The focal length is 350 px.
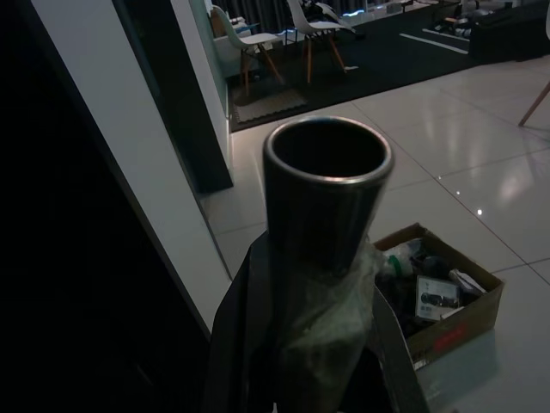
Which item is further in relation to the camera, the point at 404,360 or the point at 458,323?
the point at 458,323

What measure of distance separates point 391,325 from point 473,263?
969mm

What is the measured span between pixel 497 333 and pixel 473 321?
125 millimetres

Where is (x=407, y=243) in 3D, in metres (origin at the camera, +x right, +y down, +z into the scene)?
(0.380, 0.097, 0.980)

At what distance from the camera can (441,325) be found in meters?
0.796

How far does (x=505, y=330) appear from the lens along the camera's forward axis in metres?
0.912

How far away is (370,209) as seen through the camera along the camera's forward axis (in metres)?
0.064

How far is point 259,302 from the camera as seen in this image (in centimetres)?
7.1

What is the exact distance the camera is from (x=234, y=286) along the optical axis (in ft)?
0.260

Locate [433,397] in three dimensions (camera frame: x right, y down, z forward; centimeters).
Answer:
(38.7, 45.9, 83.0)

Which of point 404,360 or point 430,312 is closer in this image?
point 404,360

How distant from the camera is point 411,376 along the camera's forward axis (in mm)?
70

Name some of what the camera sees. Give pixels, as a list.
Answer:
- broom pole [325, 197]

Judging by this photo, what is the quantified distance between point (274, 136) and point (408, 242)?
100.0 centimetres

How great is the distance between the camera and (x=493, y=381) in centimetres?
82.7

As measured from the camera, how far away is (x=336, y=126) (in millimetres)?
70

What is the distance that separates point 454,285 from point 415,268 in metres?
0.109
